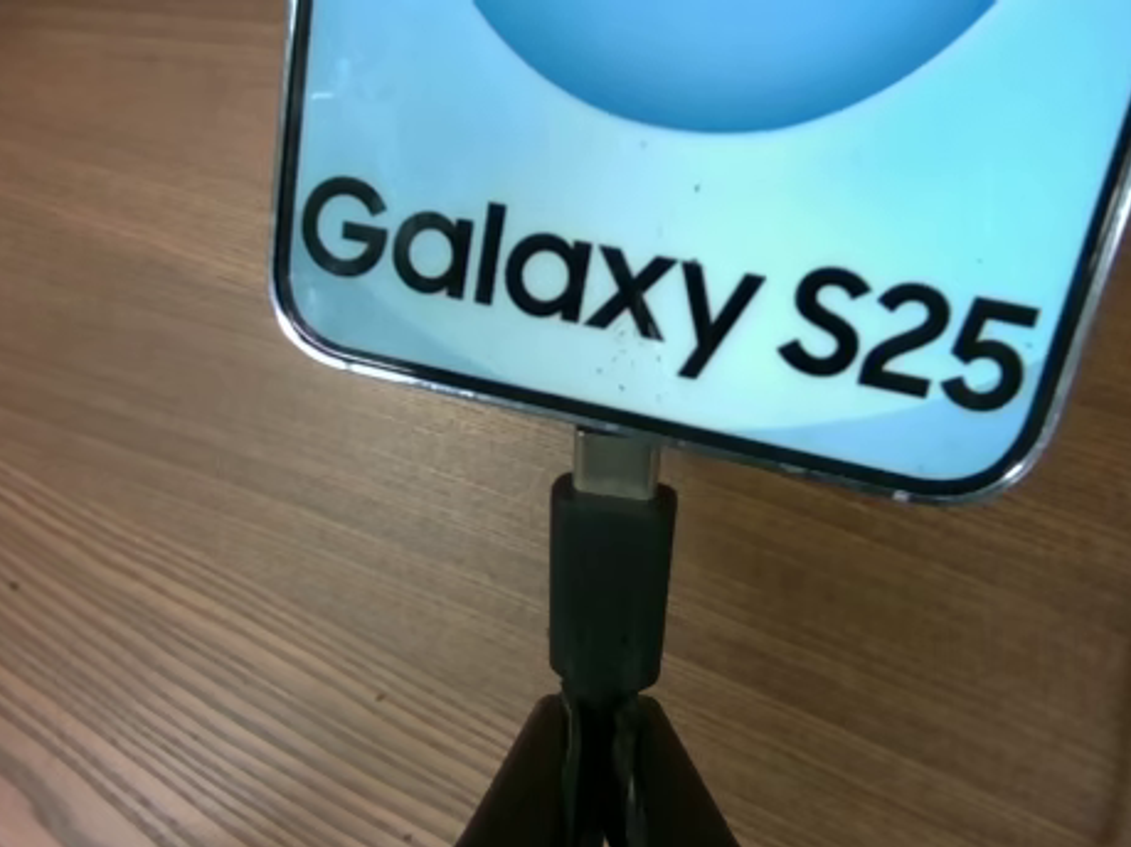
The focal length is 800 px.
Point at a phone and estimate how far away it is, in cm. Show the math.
Position in the image: (720, 225)
Edges: (274, 251), (1112, 251)
Size in pixels = 1112 − 274 = 838 px
Physical size ≈ 7.3 cm
Depth = focal length × physical size ÷ size in pixels = 800 × 7.3 ÷ 838 = 7.0 cm
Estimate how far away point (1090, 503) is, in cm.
26.7
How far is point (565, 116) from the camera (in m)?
0.069
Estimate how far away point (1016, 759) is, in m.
0.256
